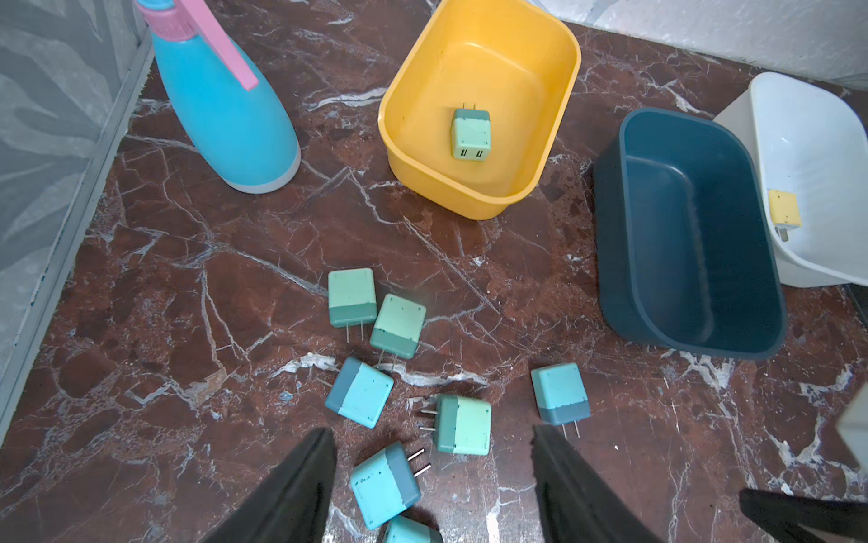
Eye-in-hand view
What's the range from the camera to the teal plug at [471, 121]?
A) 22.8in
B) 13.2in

B)

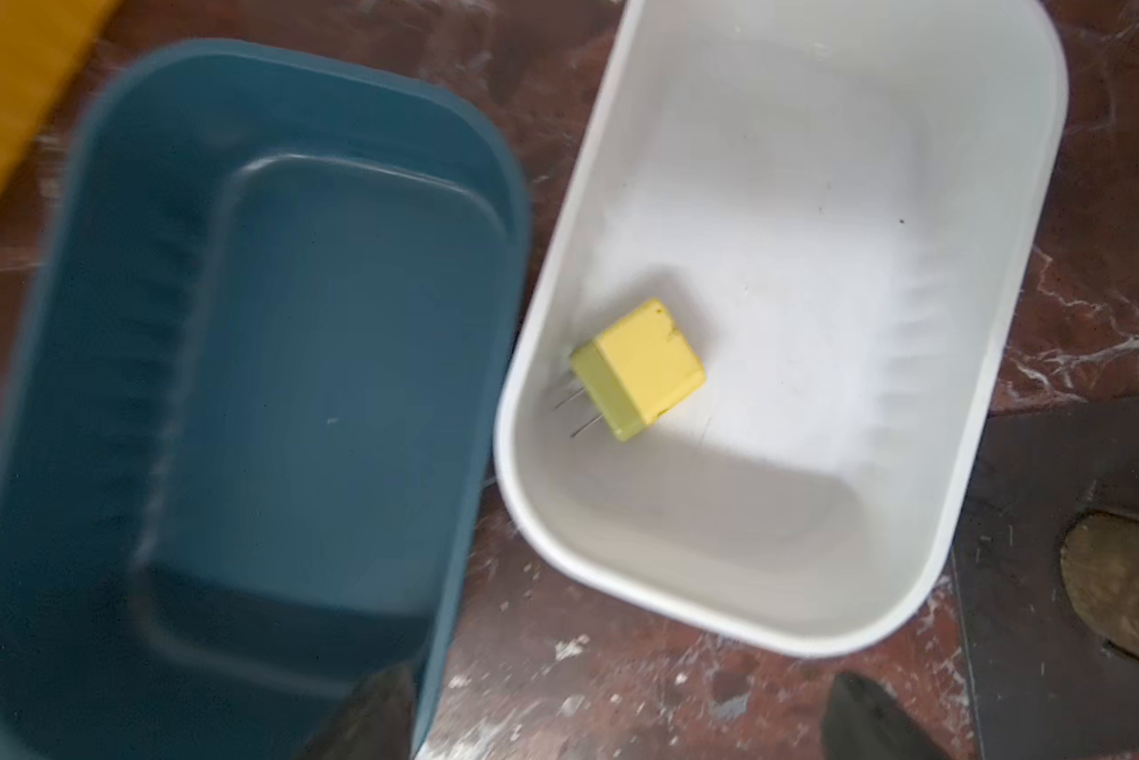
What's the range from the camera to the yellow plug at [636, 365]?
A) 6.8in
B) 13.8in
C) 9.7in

C)

